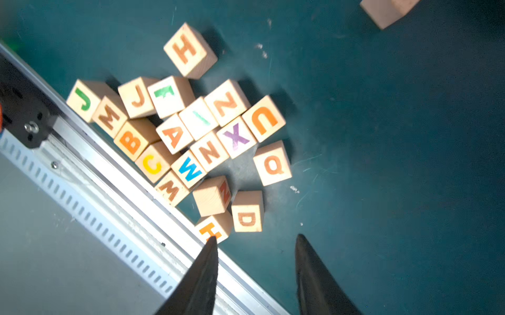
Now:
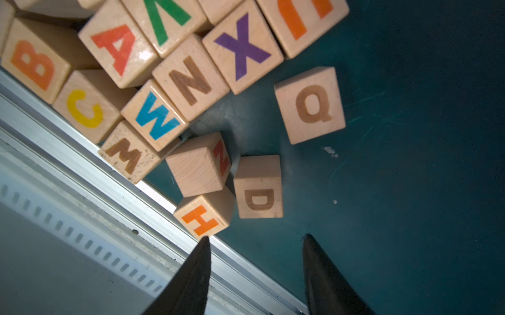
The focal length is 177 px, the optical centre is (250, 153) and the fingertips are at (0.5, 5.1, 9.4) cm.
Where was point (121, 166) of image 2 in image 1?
[166, 196]
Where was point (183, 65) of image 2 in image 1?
[206, 144]
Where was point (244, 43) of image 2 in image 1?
[236, 135]
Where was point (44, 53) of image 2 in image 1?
[137, 137]
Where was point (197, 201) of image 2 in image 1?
[209, 219]
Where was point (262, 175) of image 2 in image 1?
[248, 203]
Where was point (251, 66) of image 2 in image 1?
[240, 145]
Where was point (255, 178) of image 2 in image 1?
[243, 205]
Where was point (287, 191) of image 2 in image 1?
[269, 215]
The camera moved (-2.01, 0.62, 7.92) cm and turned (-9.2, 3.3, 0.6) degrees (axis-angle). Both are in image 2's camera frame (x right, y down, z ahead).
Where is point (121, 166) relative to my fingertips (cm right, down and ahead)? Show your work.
In image 1: (166, 196)
Lens distortion: small
Without the rotation = (166, 196) rotated by (9.2, -3.3, -0.6) degrees = (156, 169)
Parallax in x = 156 - 121 = 35 px
Pixels from centre = 156 - 250 = -94 px
Depth = (focal length * move right - pixels from centre * move ahead) / parallax = (177 * (-2.01) - (-94) * 7.92) / 35 = (-355.77 - (-744.48)) / 35 = 388.71 / 35 = 11.1 cm
Right of the camera = (x - centre x) * depth / focal length = (121 - 250) * 11.1 / 177 = -8.1 cm
Down from the camera = (y - centre y) * depth / focal length = (166 - 153) * 11.1 / 177 = 0.8 cm
Offset = (right, down, depth) - fingertips = (-8.1, 0.8, 11.1) - (0.5, 5.1, 9.4) = (-8.6, -4.3, 1.7) cm
Between the fingers? no
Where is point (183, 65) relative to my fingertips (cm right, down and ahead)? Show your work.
In image 1: (206, 144)
Lens distortion: small
Without the rotation = (206, 144) rotated by (9.2, -3.3, -0.6) degrees = (194, 115)
Parallax in y = 115 - 65 = 50 px
Pixels from centre = 115 - 153 = -38 px
Depth = (focal length * move down - pixels from centre * move ahead) / parallax = (177 * 0.62 - (-38) * 7.92) / 50 = (109.74 - (-300.96)) / 50 = 410.7 / 50 = 8.2 cm
Right of the camera ~ -3.1 cm
Down from the camera ~ -3.8 cm
Offset = (right, down, depth) - fingertips = (-3.1, -3.8, 8.2) - (0.5, 5.1, 9.4) = (-3.6, -8.9, -1.2) cm
Between the fingers? no
